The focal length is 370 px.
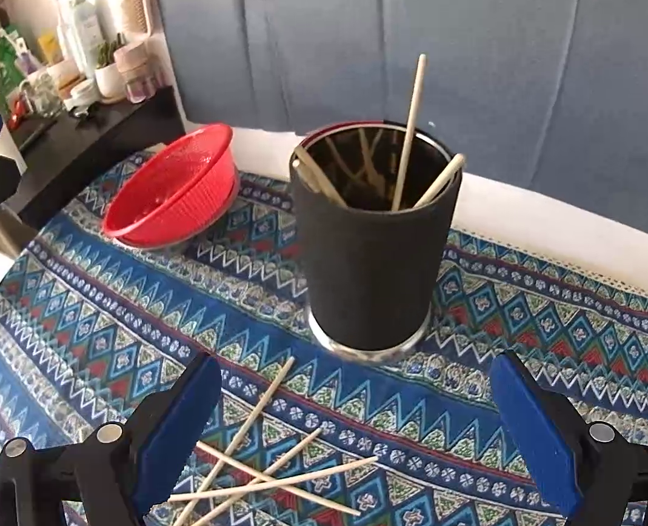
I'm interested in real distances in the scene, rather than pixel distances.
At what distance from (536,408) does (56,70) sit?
90.9cm

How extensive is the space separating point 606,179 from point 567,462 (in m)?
0.430

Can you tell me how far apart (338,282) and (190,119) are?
0.532 m

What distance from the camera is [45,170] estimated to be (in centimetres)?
45.3

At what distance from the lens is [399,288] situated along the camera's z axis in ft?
0.787

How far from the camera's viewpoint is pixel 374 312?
25.9cm

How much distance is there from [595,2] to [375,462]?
1.500 ft

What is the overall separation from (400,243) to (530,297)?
0.211m

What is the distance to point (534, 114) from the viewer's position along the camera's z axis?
34.3cm

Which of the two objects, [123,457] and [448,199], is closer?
[123,457]

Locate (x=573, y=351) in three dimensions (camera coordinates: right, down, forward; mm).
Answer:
(233, 85, 289)

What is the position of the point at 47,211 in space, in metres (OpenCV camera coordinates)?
(-0.408, -0.073, 0.435)

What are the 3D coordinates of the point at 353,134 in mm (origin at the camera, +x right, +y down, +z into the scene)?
(20, -92, 256)

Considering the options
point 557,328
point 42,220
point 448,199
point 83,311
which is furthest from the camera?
point 42,220

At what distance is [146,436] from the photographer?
0.236 ft

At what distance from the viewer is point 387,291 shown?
0.240 m

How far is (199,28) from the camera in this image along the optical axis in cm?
46.1

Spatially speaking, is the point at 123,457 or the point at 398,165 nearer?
the point at 123,457

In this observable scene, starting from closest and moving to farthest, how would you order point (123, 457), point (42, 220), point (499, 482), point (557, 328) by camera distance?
point (123, 457) → point (499, 482) → point (557, 328) → point (42, 220)

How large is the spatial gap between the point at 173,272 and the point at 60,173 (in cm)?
27.3

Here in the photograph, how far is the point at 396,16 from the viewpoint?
1.104 feet

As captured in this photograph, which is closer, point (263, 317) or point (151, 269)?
point (263, 317)

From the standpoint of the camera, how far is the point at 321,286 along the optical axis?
264 mm
